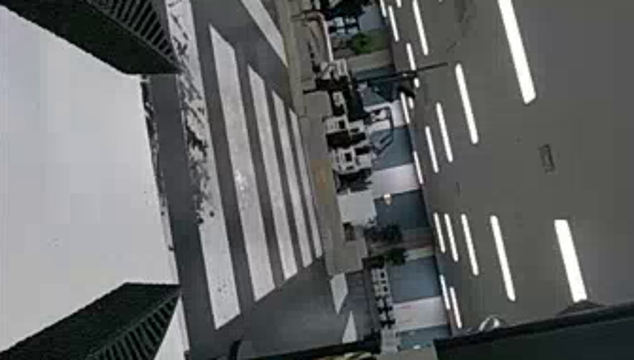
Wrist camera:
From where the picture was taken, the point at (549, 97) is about 3.55 m away.
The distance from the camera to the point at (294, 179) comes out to 5.47 m.
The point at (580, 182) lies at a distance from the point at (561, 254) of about 1.00 m.
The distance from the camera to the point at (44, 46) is 0.47 m.
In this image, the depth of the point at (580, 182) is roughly 3.32 m.
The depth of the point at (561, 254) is 3.98 m.
